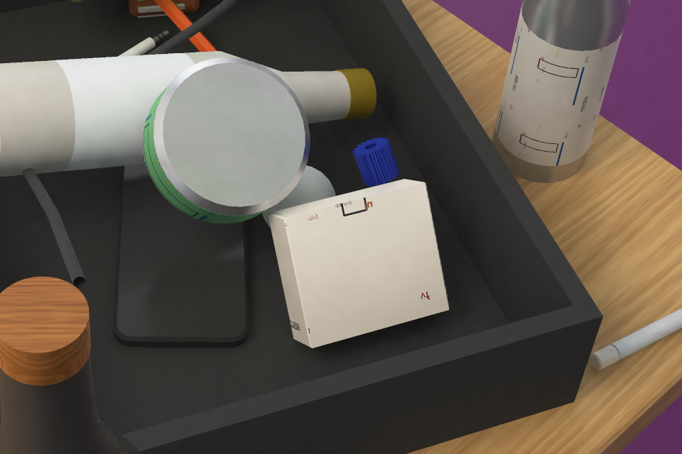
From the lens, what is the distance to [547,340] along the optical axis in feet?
2.633

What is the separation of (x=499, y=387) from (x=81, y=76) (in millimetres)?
274

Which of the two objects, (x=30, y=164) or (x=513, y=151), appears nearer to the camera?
(x=30, y=164)

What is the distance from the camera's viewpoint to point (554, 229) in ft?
3.098

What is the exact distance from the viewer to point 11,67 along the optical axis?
2.762 ft

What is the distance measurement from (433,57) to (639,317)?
0.188 metres

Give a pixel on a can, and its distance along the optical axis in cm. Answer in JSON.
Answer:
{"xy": [226, 140], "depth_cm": 83.6}

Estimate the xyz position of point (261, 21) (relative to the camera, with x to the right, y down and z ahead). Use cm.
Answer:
(-5.2, -13.3, 103.8)

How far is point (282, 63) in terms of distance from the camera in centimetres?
101.4

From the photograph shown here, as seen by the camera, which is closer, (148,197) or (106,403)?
(106,403)

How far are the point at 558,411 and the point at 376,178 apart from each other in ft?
0.524

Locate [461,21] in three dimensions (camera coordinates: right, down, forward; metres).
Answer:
(0.079, -0.136, 1.059)

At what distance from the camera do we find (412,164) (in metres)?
0.965

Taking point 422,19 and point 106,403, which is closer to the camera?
point 106,403

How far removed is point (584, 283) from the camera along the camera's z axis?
919 mm

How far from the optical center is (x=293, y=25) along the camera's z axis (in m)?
1.038

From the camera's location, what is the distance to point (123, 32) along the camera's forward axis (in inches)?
40.17

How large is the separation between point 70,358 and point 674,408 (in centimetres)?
161.5
